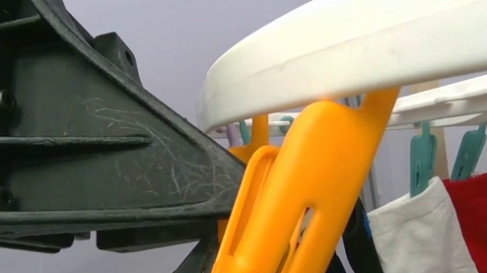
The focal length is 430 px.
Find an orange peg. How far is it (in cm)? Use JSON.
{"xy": [279, 240], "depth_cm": 7.0}
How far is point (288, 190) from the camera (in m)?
0.069
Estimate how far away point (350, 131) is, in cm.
7.0
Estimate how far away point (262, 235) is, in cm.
7.0
